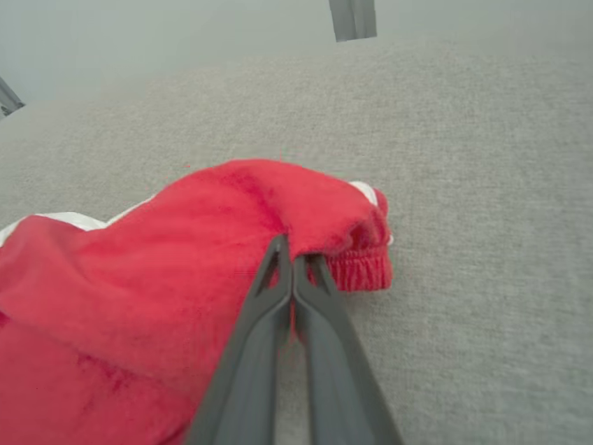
Please report the distance between the lens and the spot at pixel (196, 97). Answer in cm. 32.4 cm
Which is closest to the camera between the spot at pixel (500, 181) and the spot at pixel (317, 36)? The spot at pixel (500, 181)
From where this photo was taken, how far away is the spot at pixel (334, 110) in cm? 24.4 cm
